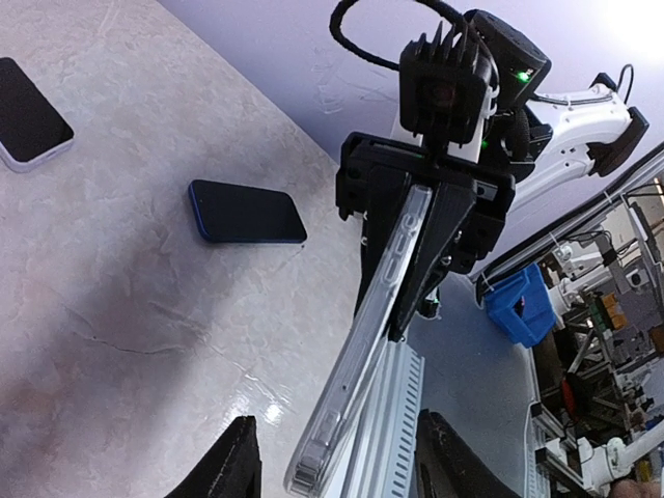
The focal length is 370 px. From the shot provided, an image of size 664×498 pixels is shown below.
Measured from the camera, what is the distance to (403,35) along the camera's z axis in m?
0.548

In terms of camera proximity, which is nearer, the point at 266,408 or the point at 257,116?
the point at 266,408

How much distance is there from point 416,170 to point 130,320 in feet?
0.728

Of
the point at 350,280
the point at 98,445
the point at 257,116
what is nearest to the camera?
the point at 98,445

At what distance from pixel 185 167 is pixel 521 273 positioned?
0.680m

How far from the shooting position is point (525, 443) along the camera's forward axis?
1.879ft

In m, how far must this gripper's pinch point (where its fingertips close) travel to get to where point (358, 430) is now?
0.273

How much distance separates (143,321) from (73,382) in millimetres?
75

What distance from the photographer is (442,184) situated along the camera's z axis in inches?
6.92

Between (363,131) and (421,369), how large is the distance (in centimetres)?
43.5

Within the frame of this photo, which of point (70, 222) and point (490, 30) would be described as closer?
point (490, 30)

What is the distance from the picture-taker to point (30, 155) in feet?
0.729

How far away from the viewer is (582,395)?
2641 mm

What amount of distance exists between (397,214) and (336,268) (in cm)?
29.6

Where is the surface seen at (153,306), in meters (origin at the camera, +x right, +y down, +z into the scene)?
(-0.141, 0.044, 0.261)

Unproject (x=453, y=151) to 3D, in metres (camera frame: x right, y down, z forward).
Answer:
(0.067, -0.054, 0.192)

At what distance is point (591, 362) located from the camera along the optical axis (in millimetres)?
2838

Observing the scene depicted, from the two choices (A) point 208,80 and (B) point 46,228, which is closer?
(B) point 46,228

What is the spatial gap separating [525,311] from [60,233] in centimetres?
89.7

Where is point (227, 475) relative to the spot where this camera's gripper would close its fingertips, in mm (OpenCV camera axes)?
(-25, -1, -26)

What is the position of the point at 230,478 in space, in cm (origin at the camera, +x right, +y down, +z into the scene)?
(-2.3, 5.2, 7.0)

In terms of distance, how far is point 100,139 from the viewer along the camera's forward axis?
0.977ft

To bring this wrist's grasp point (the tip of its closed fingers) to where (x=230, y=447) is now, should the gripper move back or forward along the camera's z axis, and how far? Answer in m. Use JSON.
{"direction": "back", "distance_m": 0.019}

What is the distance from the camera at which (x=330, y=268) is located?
453 mm

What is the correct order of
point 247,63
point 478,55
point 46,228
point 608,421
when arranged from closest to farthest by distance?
point 478,55 < point 46,228 < point 247,63 < point 608,421

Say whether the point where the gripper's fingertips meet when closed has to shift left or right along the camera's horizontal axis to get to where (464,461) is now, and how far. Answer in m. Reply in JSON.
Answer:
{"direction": "right", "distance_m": 0.027}

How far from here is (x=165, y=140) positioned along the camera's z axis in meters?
0.363
